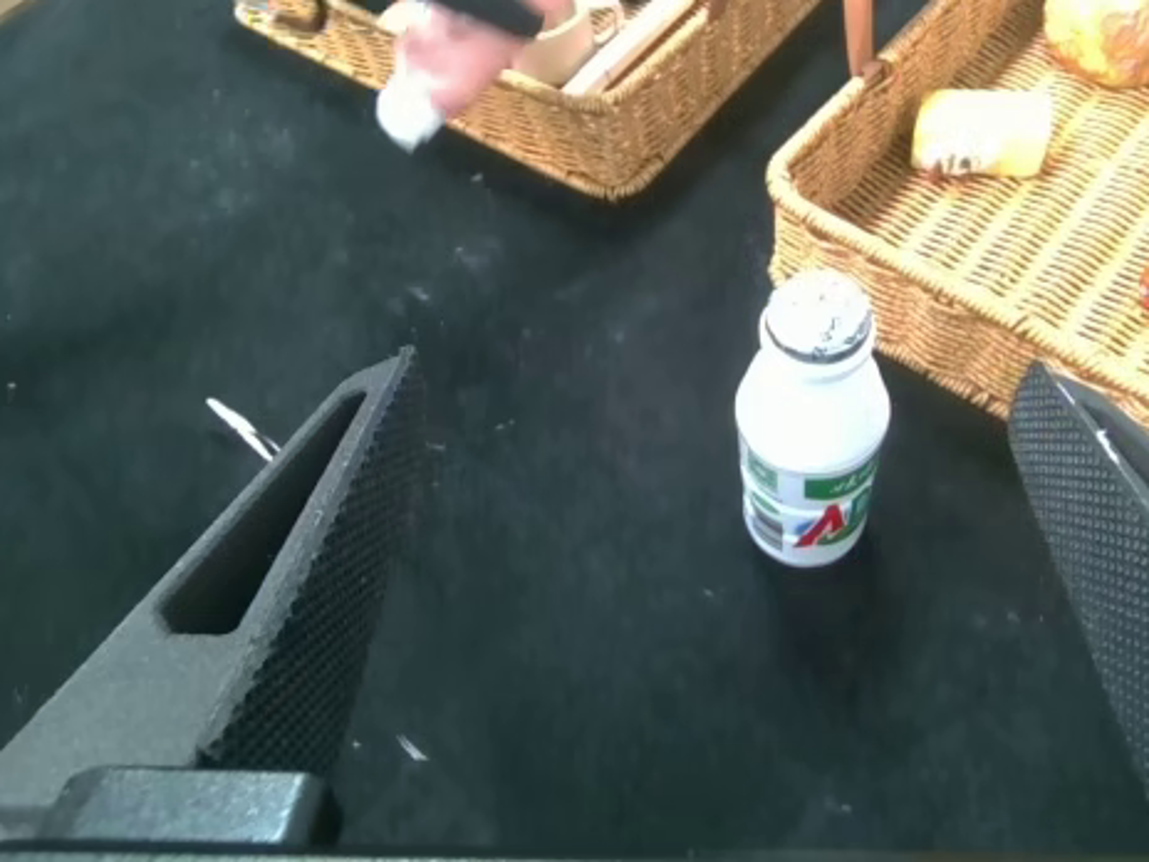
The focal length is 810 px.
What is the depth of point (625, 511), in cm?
36.6
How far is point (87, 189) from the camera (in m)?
0.532
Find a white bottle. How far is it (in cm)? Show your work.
Position in the image: (808, 400)
Opposite edges: (736, 418), (887, 418)
Apparent size = 887 - 736 = 151 px
True size ≈ 4.9 cm
Depth = focal length · true size / apparent size = 810 · 4.9 / 151 = 26.3 cm
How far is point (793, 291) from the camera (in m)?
0.235
